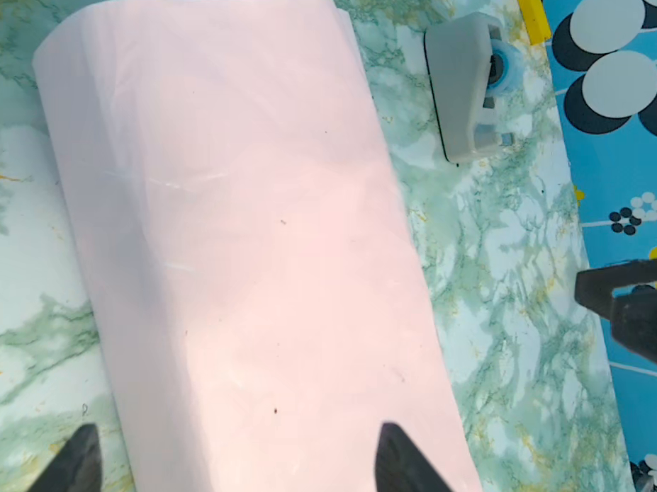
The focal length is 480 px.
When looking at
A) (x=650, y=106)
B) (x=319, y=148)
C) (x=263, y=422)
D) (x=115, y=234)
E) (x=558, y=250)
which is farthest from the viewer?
(x=650, y=106)

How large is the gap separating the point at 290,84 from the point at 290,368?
11.4 centimetres

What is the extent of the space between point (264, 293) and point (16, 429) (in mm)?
116

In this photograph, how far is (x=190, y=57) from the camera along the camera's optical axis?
0.566ft

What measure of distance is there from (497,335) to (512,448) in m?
0.092

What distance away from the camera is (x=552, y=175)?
637mm

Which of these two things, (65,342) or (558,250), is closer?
(65,342)

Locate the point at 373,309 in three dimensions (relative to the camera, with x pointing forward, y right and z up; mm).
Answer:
(238, 18, -26)

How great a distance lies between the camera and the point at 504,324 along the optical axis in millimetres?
511

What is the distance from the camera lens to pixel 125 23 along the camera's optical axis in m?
0.156

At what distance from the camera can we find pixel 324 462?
208 mm

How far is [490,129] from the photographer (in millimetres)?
458

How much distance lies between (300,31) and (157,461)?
0.598 ft

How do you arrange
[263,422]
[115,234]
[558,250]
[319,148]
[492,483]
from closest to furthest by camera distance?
[115,234]
[263,422]
[319,148]
[492,483]
[558,250]

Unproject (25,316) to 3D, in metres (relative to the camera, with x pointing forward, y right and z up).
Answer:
(0.188, -0.130, -0.029)

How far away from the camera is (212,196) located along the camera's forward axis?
178mm

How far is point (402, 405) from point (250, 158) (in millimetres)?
133

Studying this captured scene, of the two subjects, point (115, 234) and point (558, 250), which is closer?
point (115, 234)

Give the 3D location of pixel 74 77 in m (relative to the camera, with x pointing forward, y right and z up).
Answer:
(0.160, -0.096, 0.060)

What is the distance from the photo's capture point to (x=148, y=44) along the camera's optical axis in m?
0.161

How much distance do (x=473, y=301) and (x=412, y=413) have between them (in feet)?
0.791

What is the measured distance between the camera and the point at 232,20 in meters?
0.187

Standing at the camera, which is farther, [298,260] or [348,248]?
[348,248]
